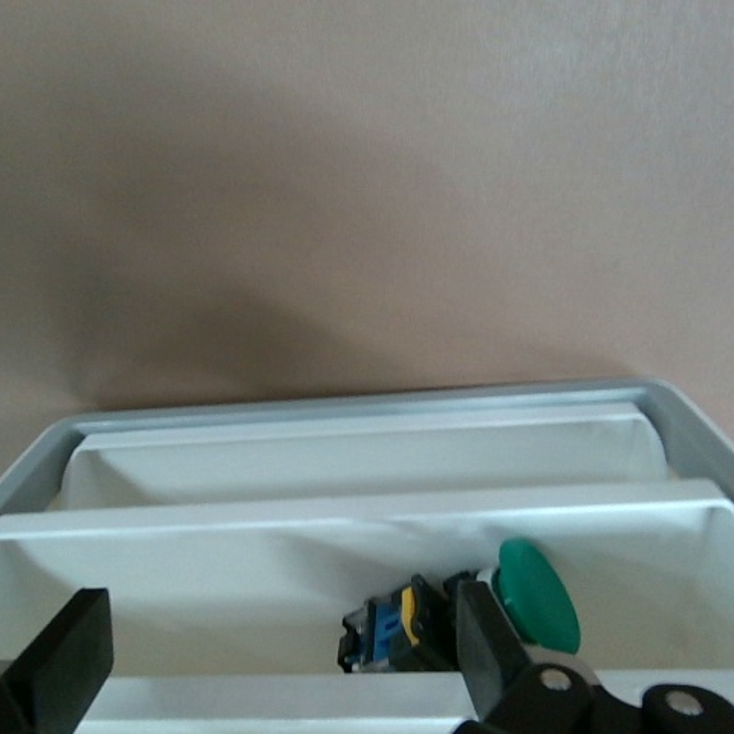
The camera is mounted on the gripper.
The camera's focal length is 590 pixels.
> Determine whether the green-capped button is positioned to the right of the gripper in the frame. True or false?
True.
